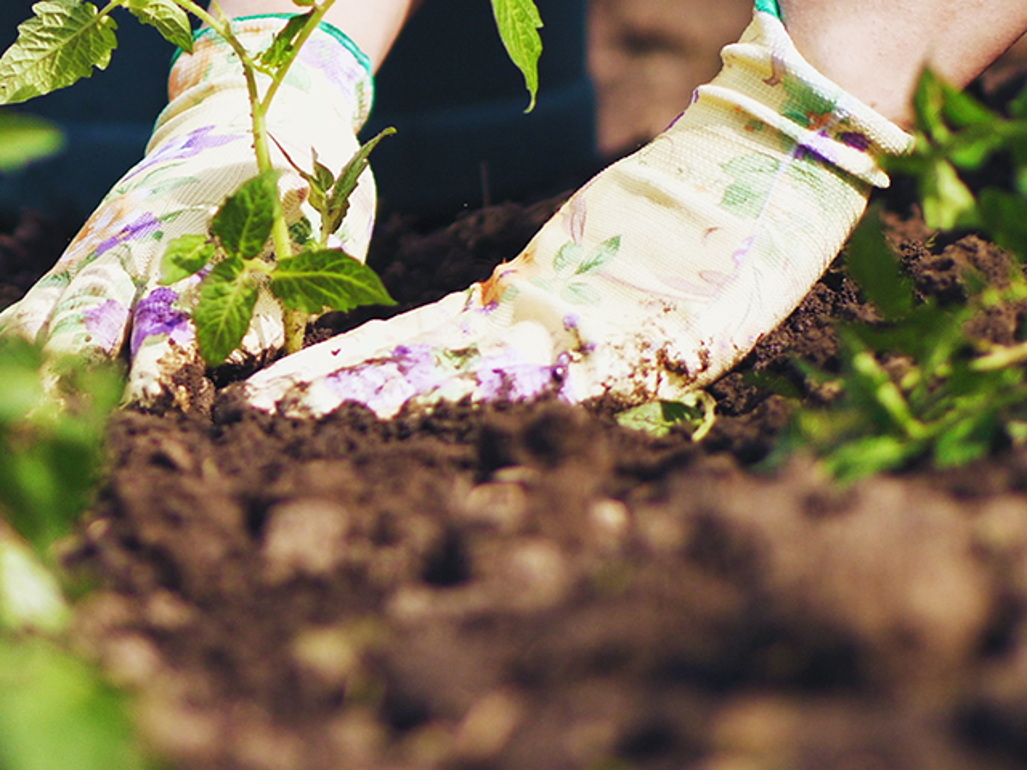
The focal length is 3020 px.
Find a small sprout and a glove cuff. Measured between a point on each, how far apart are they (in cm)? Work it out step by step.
Small sprout: at (257, 206), depth ≈ 78.4 cm
Glove cuff: at (803, 100), depth ≈ 82.4 cm
Difference across the image ≈ 14.9 cm
Depth difference = 82.4 - 78.4 = 4.0 cm
Total distance = sqrt(difference across the image^2 + depth difference^2) = sqrt(14.9^2 + 4.0^2) = 15.4 cm
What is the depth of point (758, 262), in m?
0.819
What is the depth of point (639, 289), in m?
0.820
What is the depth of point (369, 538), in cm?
71.3
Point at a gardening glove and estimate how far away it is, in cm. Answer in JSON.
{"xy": [634, 255], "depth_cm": 82.6}
